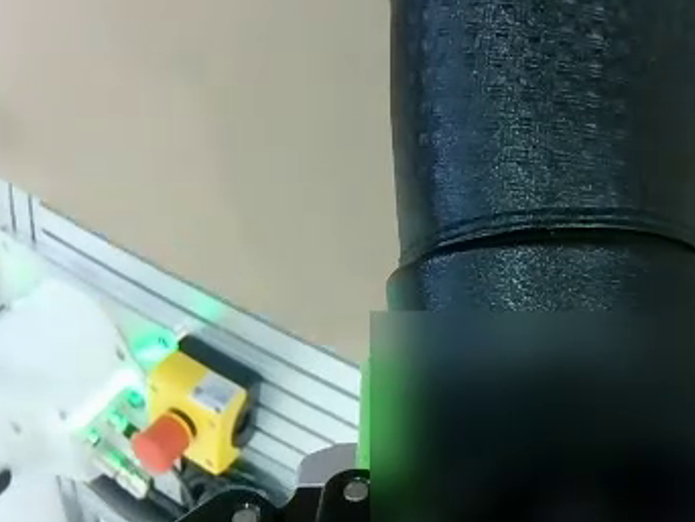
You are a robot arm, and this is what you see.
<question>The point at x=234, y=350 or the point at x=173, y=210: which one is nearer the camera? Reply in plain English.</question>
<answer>Comparing the point at x=234, y=350 with the point at x=173, y=210, the nearer to the camera is the point at x=173, y=210.</answer>
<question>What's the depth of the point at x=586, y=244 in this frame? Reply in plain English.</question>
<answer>The camera depth at the point at x=586, y=244 is 10.9cm.</answer>
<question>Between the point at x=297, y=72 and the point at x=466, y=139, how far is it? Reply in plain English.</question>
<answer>The point at x=466, y=139 and the point at x=297, y=72 sit about 16.5cm from each other.</answer>
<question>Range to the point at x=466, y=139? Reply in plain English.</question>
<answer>In camera coordinates, the point at x=466, y=139 has a depth of 12.1cm.</answer>
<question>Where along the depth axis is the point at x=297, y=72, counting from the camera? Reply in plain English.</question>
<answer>The depth of the point at x=297, y=72 is 27.3cm.</answer>
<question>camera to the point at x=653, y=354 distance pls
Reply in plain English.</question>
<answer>Seen from the camera, the point at x=653, y=354 lies at a depth of 10.3cm.</answer>
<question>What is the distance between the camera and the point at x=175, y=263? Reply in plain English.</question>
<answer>The camera's distance to the point at x=175, y=263 comes out to 35.9cm.</answer>
